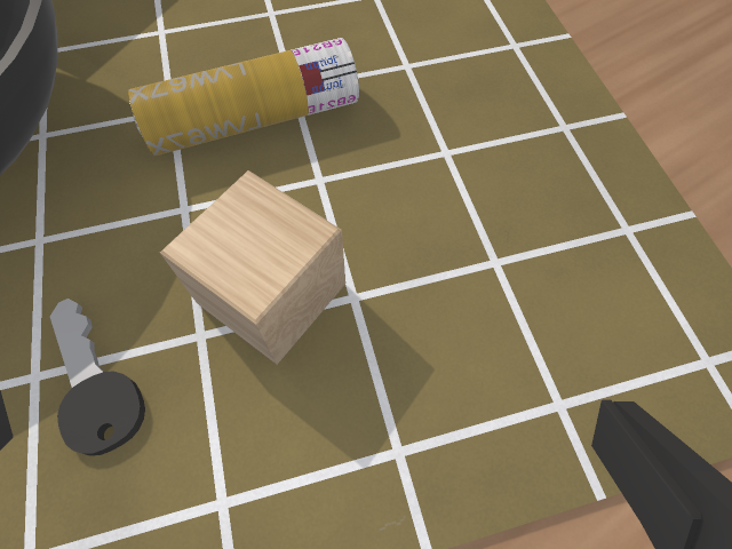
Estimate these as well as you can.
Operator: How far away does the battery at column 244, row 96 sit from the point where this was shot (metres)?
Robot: 0.154
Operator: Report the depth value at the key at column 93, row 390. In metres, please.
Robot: 0.126
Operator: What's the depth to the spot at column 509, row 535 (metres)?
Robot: 0.116
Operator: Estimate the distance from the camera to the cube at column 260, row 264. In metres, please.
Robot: 0.113
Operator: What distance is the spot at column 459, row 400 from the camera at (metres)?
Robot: 0.129
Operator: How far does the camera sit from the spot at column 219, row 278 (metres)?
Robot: 0.111
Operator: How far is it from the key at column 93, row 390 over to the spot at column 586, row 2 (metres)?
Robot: 0.229
